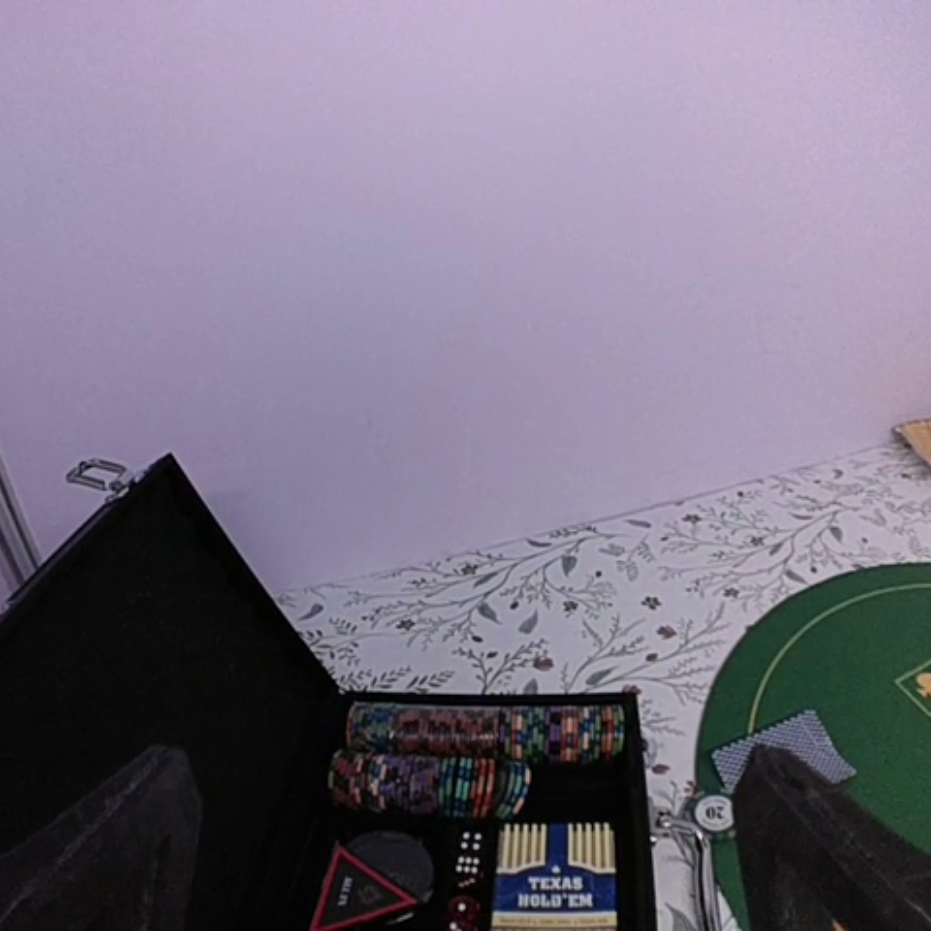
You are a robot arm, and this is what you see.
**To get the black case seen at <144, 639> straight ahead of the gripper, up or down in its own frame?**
down

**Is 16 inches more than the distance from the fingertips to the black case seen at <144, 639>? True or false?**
true

